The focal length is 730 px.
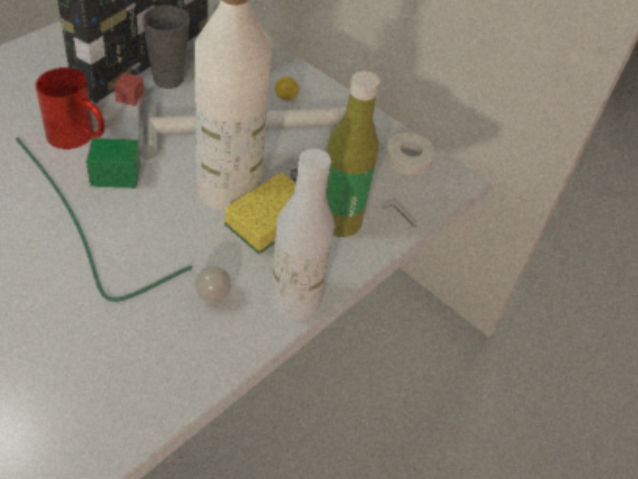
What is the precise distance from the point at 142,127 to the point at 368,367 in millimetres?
834

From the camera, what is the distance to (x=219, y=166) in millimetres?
895

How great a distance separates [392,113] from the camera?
154.4 cm

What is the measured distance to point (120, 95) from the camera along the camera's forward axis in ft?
3.480

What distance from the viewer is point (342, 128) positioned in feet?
2.738

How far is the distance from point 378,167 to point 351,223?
0.140 meters

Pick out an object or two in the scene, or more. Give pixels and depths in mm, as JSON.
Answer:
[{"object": "bottle", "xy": [353, 156], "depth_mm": 843}]

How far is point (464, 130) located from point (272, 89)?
465 millimetres

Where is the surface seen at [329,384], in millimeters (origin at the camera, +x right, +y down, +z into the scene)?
(20, 302, 1590)

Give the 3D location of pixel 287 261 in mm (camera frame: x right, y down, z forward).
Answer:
(-34, 23, 783)

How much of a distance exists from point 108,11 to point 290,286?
0.487m

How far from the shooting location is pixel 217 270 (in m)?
0.841

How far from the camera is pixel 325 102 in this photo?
1122 mm

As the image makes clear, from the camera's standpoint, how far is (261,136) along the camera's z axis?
0.888 meters

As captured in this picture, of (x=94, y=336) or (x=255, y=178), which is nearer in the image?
(x=94, y=336)

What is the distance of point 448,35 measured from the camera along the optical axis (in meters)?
1.333
